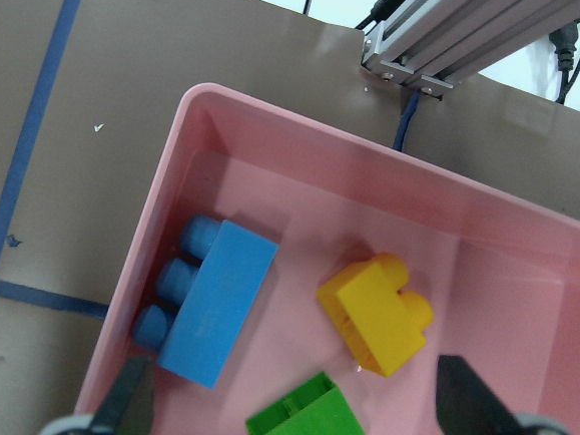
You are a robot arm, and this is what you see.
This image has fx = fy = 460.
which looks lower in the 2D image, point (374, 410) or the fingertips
Point (374, 410).

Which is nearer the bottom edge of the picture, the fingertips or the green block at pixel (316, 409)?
The green block at pixel (316, 409).

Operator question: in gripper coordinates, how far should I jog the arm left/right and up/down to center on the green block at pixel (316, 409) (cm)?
2.4cm right / 10.1cm down.

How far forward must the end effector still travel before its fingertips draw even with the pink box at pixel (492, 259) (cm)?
Approximately 20.4cm.

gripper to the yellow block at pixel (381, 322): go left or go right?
Right.

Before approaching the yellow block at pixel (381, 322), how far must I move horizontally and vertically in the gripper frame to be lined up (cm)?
6.6cm right / 4.1cm down.

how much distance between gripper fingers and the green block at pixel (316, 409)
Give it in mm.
Approximately 174mm.

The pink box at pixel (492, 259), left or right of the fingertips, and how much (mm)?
169mm right.

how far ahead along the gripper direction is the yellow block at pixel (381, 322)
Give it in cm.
Approximately 14.3cm.

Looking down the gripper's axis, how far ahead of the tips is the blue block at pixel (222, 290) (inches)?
Approximately 5.1in.

